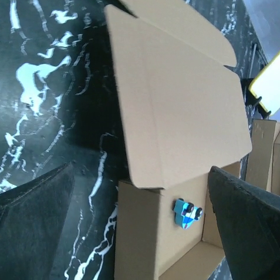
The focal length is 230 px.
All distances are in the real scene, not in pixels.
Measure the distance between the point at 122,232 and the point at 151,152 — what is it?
0.11 metres

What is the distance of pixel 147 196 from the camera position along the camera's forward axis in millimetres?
237

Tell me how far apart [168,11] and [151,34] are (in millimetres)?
66

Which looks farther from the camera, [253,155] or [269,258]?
[253,155]

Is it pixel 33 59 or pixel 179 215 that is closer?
pixel 33 59

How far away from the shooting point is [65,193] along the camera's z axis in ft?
0.44

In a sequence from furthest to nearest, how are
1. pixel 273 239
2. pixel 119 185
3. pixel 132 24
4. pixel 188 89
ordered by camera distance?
pixel 188 89 > pixel 119 185 > pixel 132 24 > pixel 273 239

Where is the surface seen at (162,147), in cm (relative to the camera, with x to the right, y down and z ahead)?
(2.3, 0.8, 23.5)

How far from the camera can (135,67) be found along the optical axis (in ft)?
0.71

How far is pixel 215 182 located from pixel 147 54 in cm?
16.0

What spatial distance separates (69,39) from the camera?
198mm

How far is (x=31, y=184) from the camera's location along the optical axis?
107 millimetres

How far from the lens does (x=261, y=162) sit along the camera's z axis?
26.19 inches

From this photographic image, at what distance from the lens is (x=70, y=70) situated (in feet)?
0.66

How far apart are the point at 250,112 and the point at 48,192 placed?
0.66 m

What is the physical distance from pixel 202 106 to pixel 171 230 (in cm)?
20.6

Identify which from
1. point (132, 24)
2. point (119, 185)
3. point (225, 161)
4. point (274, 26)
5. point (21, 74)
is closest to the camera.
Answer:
point (21, 74)

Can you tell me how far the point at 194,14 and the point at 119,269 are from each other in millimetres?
370

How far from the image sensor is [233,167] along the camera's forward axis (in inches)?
16.60

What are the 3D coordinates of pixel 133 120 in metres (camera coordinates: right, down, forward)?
(-0.005, -0.017, 0.198)

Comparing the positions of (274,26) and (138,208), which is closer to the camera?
(138,208)

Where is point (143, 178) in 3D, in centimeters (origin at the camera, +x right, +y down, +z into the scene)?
(0.3, 3.3, 19.7)

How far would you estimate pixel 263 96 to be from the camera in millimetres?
585
